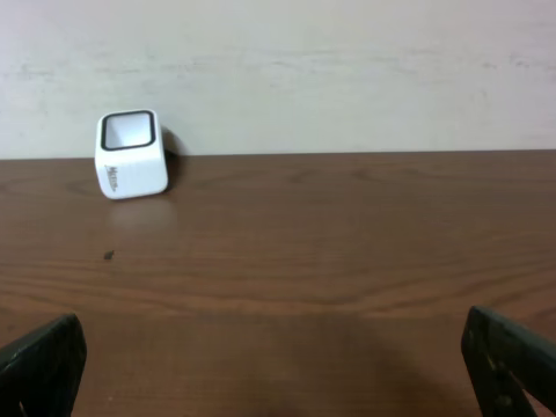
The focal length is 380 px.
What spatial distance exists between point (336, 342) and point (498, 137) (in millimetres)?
453

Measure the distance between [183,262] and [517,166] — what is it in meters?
0.476

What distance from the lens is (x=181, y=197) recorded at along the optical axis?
494 millimetres

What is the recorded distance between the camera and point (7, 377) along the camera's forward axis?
2.68 inches

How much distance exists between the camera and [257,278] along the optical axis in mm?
354

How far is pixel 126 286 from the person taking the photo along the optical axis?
0.350m

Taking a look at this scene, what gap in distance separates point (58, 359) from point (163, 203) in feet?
1.353

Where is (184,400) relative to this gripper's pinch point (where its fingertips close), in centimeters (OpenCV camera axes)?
(-6.0, 9.5, 15.7)

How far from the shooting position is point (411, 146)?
0.585 meters

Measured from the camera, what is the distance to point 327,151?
1.956 ft

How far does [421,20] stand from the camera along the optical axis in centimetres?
49.3

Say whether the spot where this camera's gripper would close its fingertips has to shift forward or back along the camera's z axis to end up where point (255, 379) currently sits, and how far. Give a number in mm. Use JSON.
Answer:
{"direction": "forward", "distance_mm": 170}

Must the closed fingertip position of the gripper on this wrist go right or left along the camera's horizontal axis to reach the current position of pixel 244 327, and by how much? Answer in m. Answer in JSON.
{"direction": "left", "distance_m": 0.024}

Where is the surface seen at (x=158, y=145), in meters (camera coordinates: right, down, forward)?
(-0.156, -0.082, 0.482)

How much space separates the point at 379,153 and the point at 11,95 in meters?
0.586

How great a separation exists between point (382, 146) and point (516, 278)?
296mm

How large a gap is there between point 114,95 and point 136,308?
1.235 ft

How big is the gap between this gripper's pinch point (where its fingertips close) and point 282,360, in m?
0.199

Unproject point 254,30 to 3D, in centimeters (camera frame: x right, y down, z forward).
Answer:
(-3.3, -24.3, 50.9)

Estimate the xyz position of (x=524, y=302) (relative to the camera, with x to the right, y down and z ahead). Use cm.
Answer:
(20.6, 7.9, 31.9)

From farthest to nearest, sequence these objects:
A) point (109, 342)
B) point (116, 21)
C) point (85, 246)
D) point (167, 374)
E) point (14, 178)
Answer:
point (14, 178) → point (116, 21) → point (85, 246) → point (109, 342) → point (167, 374)

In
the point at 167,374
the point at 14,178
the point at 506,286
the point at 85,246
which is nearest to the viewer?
the point at 167,374

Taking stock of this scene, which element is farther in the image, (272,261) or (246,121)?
(246,121)

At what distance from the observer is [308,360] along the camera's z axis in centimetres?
27.7

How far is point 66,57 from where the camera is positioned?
539 mm

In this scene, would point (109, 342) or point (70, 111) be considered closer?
point (109, 342)

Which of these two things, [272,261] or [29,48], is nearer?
[272,261]
